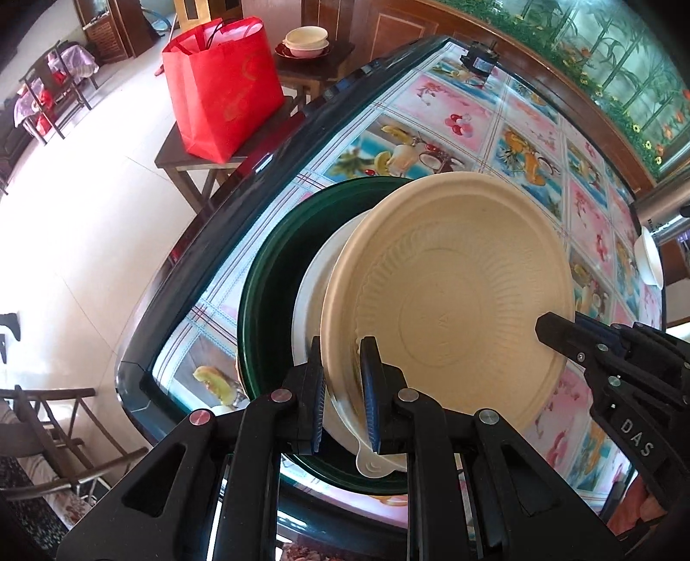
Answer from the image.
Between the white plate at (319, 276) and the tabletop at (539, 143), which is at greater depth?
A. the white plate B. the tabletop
B. the tabletop
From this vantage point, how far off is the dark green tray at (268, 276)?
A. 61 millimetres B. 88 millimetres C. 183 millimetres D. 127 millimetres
D. 127 millimetres
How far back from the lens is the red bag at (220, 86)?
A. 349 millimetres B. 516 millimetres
A. 349 millimetres
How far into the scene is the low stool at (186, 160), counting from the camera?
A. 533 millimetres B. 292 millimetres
A. 533 millimetres
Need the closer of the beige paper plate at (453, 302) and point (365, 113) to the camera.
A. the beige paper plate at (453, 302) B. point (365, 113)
A. the beige paper plate at (453, 302)
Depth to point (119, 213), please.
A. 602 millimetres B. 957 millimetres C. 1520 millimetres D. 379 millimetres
B. 957 millimetres
